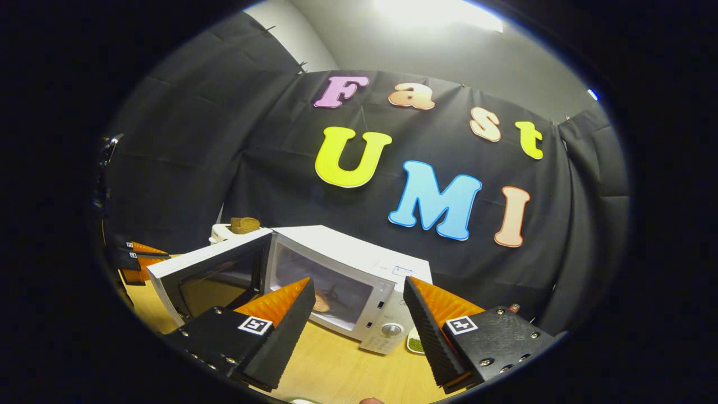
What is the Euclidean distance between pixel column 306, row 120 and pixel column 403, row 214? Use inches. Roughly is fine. 30 in.
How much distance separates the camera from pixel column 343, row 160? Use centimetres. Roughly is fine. 79 cm.
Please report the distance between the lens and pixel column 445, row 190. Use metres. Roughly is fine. 0.66 m.
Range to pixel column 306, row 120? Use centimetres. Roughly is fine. 86 cm.
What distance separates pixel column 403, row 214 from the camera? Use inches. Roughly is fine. 27 in.
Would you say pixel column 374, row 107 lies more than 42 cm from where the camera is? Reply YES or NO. YES.
